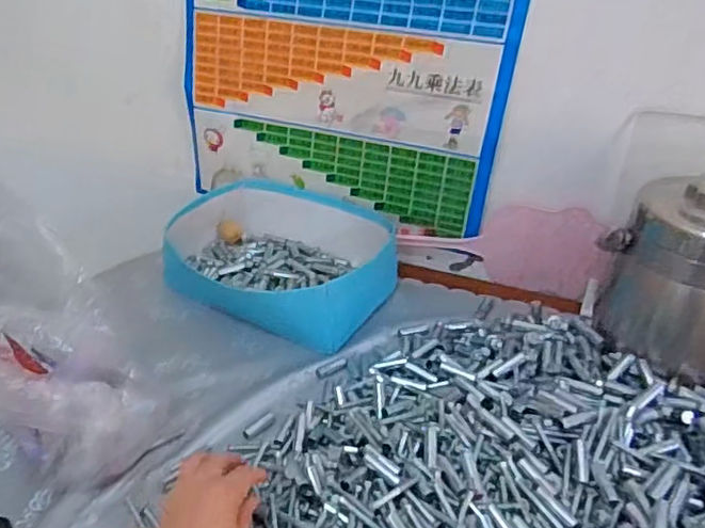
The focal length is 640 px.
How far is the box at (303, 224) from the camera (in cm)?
89.1
